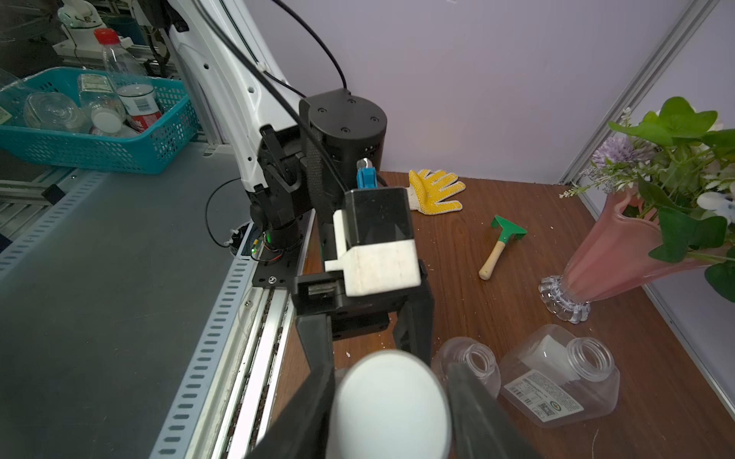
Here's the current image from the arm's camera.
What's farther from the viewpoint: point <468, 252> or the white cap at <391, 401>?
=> point <468, 252>
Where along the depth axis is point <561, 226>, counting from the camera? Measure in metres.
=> 0.653
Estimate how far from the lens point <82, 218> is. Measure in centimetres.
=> 51.4
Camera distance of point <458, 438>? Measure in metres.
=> 0.074
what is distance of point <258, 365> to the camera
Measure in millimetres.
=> 385
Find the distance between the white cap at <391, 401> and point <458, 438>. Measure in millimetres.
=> 21
